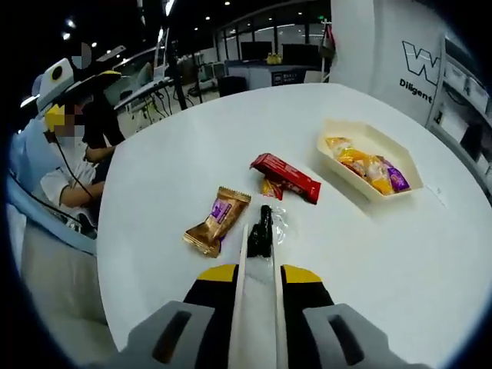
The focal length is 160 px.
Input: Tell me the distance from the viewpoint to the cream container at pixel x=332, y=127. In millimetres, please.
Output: 279
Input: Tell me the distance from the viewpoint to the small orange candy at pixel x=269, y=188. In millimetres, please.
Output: 197
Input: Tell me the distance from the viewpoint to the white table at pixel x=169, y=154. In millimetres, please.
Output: 299
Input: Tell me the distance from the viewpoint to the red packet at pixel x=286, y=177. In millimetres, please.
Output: 194
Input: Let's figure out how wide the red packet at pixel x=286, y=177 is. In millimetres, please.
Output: 28
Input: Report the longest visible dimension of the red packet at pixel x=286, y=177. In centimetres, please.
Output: 9.1
